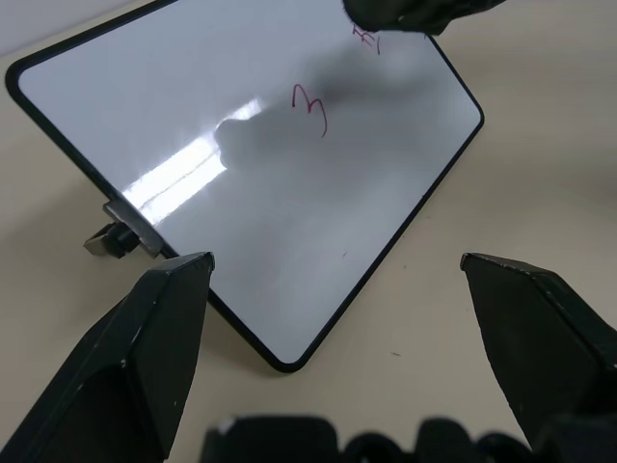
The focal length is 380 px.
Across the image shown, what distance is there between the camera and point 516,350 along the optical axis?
7.7cm

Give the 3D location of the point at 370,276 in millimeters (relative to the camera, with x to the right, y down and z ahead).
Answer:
(38, 26, 230)

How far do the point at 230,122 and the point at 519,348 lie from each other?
171 mm

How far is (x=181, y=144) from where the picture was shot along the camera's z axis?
18.8 centimetres

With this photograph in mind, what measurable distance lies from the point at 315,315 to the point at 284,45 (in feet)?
0.516

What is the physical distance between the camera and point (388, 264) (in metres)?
0.234

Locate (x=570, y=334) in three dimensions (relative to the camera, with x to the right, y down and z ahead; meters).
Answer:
(0.045, 0.017, 0.064)

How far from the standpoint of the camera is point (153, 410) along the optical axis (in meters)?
0.064

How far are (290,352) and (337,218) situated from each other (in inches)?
3.18

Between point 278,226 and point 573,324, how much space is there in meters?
0.156

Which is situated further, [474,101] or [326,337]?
[474,101]

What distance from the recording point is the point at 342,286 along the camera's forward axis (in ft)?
0.726

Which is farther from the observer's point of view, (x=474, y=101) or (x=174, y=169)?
(x=474, y=101)

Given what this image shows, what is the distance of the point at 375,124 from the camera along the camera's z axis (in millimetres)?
250

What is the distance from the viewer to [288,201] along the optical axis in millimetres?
211

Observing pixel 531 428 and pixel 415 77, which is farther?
pixel 415 77

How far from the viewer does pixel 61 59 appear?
166 millimetres

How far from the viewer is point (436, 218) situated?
0.251 meters

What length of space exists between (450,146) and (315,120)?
0.121 meters

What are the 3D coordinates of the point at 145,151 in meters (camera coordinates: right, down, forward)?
(-0.077, -0.039, 0.179)

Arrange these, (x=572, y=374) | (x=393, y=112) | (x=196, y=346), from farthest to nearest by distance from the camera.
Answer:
(x=393, y=112) > (x=196, y=346) > (x=572, y=374)

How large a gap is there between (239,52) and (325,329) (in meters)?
0.160

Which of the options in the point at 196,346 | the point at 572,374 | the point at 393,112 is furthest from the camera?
the point at 393,112
